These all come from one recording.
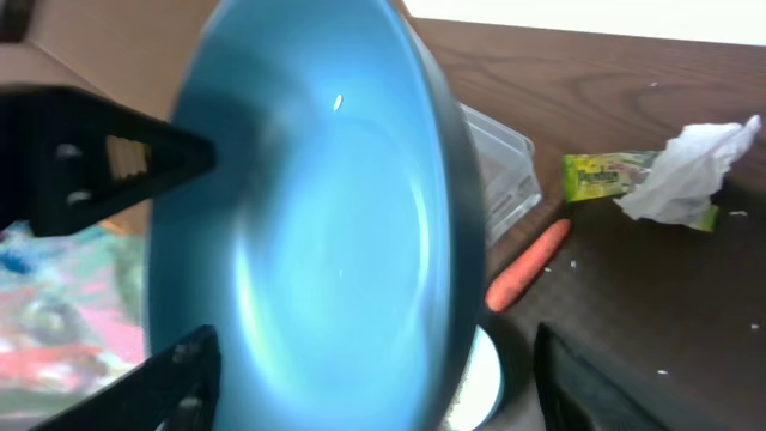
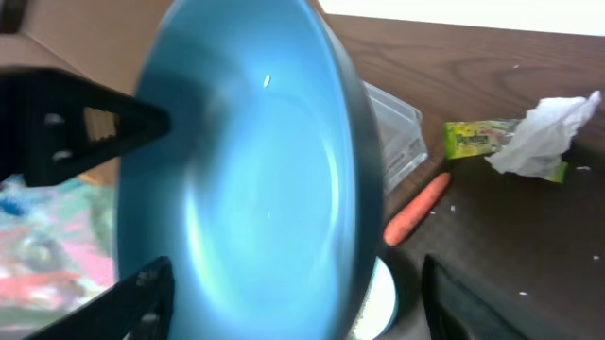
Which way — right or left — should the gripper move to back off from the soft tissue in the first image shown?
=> left
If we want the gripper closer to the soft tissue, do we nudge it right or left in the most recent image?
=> right
